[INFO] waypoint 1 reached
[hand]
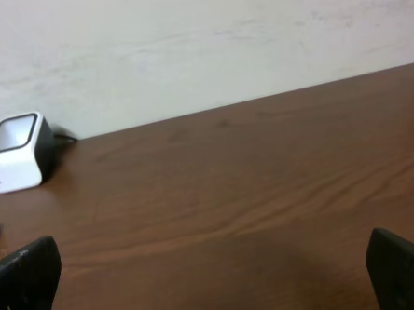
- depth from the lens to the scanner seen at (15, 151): 17.8 inches
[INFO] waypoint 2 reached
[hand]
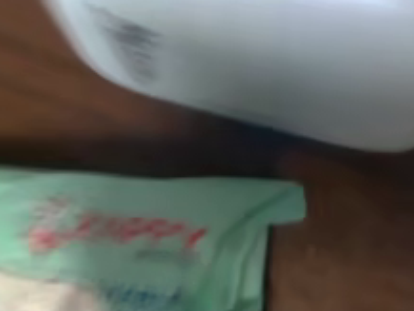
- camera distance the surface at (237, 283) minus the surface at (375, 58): 2.1 inches
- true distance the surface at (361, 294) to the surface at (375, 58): 3.1 inches
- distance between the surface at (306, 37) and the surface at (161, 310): 3.4 inches
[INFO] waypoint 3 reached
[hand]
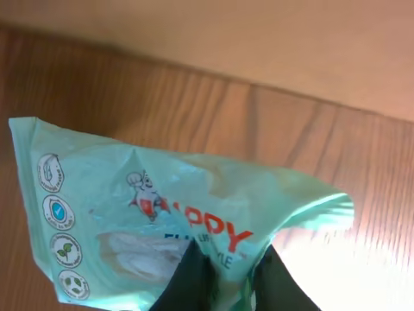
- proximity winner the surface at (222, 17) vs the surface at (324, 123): the surface at (222, 17)
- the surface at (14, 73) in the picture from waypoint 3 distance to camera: 9.0 inches
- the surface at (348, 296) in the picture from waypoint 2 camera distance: 6.7 inches
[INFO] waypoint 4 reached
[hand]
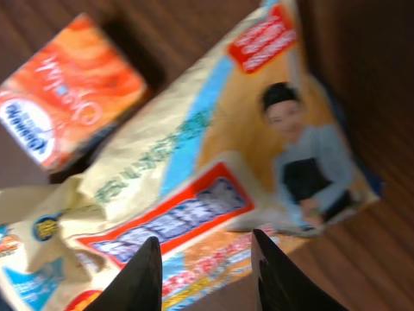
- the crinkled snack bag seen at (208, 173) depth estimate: 4.7 inches
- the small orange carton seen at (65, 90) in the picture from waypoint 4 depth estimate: 5.4 inches
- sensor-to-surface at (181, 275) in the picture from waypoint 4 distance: 5.8 inches
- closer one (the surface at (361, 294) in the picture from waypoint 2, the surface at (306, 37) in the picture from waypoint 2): the surface at (306, 37) in the picture from waypoint 2
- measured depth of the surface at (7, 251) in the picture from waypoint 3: 8.8 inches
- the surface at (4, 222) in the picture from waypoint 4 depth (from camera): 4.6 inches
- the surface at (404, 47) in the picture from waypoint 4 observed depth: 6.5 inches
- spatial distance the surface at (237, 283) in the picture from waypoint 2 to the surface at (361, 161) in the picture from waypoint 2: 1.9 inches
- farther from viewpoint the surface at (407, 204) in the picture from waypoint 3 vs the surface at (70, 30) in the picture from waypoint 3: the surface at (407, 204) in the picture from waypoint 3
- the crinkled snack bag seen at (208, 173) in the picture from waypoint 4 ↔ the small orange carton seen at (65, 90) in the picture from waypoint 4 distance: 3.3 inches
